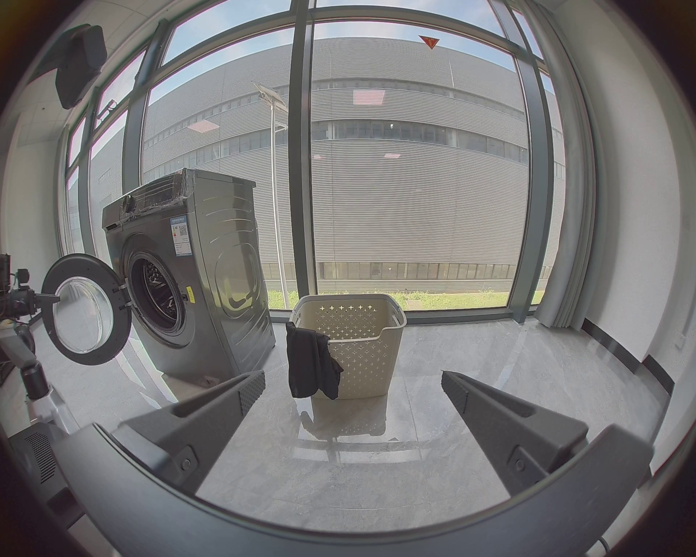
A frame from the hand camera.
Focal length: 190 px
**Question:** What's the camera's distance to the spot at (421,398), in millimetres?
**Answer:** roughly 648 millimetres

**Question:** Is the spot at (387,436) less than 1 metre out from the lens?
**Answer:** yep

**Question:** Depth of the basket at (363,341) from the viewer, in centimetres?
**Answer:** roughly 55.4 centimetres

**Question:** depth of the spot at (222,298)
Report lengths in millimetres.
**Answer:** roughly 547 millimetres

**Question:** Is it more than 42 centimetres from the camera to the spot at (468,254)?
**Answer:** yep

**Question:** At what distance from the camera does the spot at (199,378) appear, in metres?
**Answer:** roughly 0.608 metres

